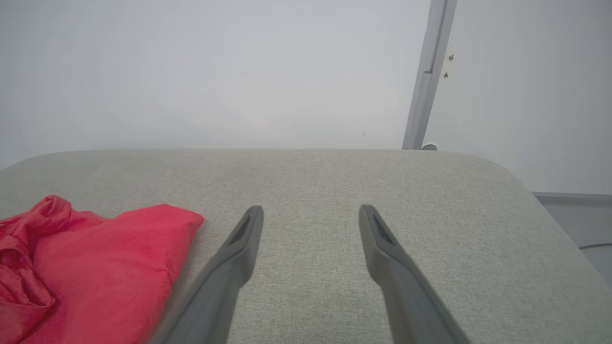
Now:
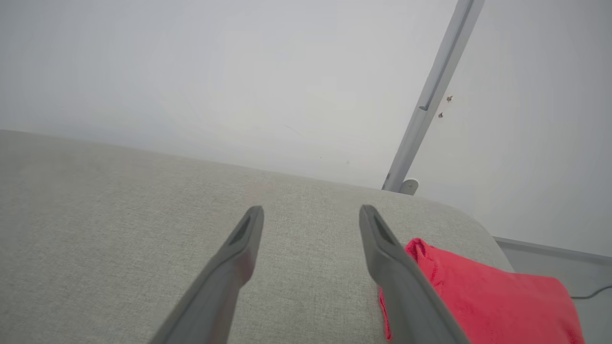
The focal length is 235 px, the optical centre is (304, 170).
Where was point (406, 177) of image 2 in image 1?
[425, 141]
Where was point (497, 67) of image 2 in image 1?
[491, 19]
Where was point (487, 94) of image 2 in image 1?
[487, 47]
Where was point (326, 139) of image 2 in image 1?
[341, 116]
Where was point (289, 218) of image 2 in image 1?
[316, 173]
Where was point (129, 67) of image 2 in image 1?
[165, 81]
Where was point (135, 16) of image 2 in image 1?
[165, 36]
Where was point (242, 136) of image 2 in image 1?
[265, 126]
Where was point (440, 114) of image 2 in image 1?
[445, 75]
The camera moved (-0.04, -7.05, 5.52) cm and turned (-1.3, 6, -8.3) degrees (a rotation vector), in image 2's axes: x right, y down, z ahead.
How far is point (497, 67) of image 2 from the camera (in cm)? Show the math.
Same point in image 1: (491, 19)
Lens distortion: too large to triangulate
Depth ≈ 48.8 cm
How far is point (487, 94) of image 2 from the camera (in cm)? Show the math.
Same point in image 1: (487, 47)
Lens distortion: too large to triangulate
Depth ≈ 52.2 cm
